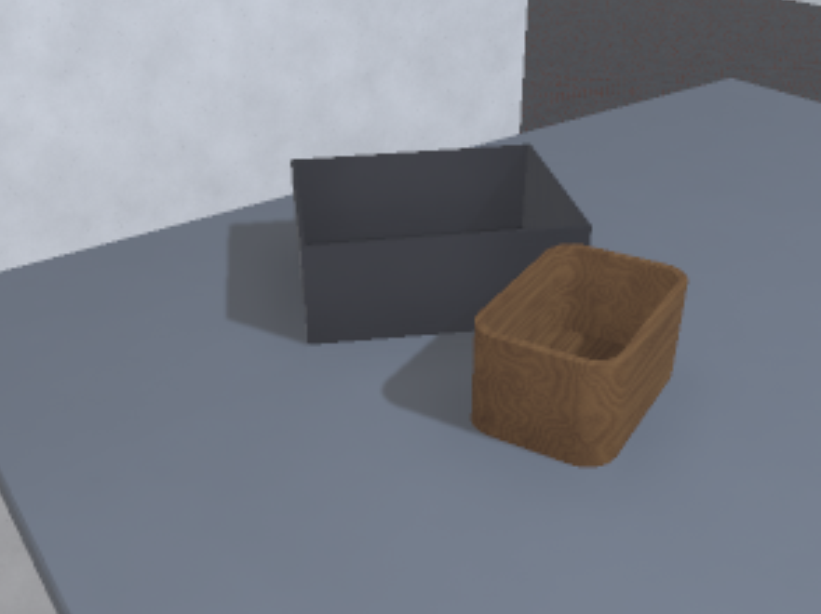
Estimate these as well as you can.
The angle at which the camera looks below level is 29°.
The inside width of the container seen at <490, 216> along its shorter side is 129 millimeters.
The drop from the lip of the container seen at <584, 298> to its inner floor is 52 millimeters.
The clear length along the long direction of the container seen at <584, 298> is 103 millimeters.
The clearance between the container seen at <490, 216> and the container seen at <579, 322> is 10 millimeters.
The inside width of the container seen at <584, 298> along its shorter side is 67 millimeters.
